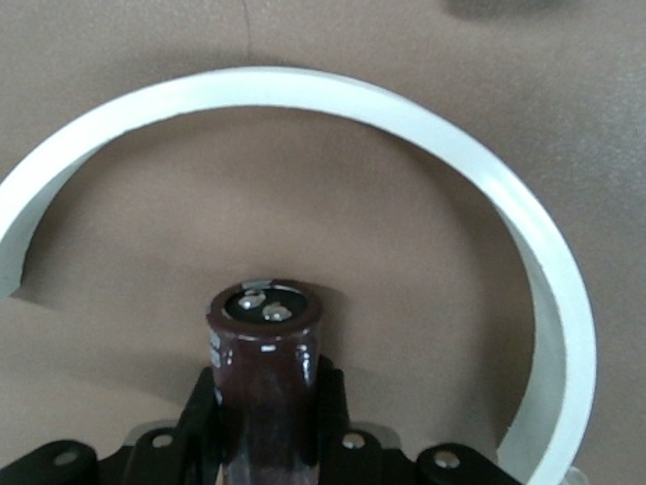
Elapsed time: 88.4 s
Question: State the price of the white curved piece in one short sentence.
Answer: I can't tell its price from the photo.

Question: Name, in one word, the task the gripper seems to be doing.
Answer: Grasping

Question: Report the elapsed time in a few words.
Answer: 88.4 s

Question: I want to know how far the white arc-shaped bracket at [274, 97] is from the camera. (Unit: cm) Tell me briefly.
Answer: 11.0 centimetres or so.

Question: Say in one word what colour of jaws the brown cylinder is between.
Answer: Black

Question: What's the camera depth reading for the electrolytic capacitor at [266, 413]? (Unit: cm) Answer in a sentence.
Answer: I'd say 13.5 centimetres.

